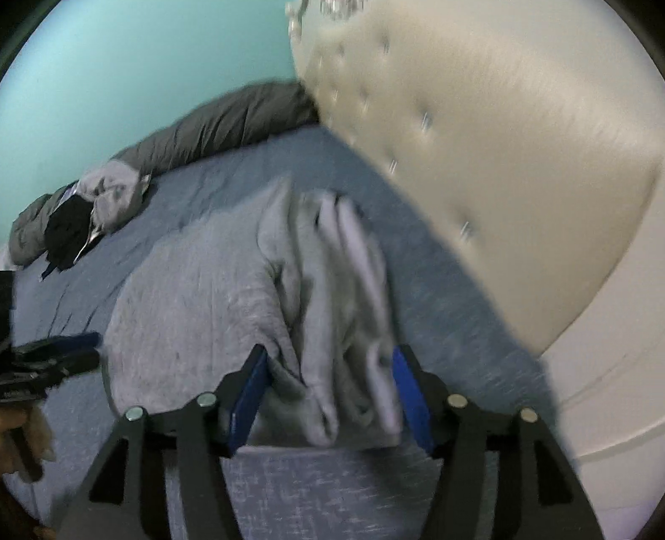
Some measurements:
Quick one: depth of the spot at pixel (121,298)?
8.3 inches
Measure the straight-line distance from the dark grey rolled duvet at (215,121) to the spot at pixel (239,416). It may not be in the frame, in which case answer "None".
35.6 inches
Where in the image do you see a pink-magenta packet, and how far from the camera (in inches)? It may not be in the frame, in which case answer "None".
None
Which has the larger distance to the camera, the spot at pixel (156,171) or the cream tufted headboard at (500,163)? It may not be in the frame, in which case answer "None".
the spot at pixel (156,171)
